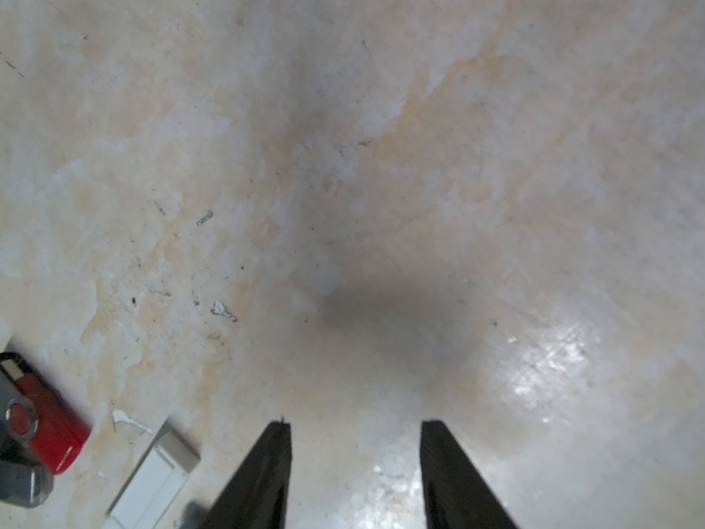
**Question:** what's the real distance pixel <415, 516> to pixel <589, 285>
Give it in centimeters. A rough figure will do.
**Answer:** ~9cm

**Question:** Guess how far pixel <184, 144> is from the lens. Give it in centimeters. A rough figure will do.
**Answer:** ~13cm

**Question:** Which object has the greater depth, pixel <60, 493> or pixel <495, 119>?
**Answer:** pixel <60, 493>

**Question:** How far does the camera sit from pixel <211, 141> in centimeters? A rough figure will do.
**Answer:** ~12cm

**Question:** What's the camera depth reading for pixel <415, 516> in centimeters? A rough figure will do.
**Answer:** ~12cm

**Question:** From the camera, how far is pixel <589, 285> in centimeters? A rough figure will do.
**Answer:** ~11cm

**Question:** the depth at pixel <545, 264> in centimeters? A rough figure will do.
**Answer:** ~11cm

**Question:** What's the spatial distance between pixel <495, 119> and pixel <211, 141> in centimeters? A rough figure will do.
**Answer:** ~10cm

